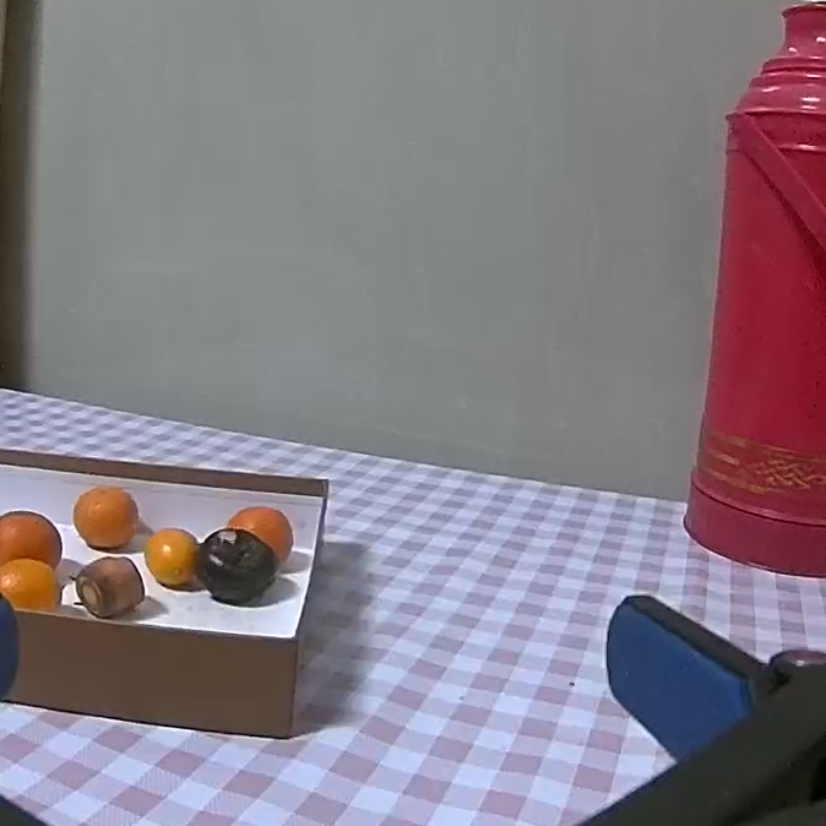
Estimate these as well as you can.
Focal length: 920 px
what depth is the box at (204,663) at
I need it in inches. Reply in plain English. In camera coordinates, the box at (204,663) has a depth of 13.5 inches.
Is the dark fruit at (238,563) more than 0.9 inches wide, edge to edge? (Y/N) Y
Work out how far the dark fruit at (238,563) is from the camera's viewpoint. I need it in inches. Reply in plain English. The distance between the lens and the dark fruit at (238,563) is 18.4 inches.
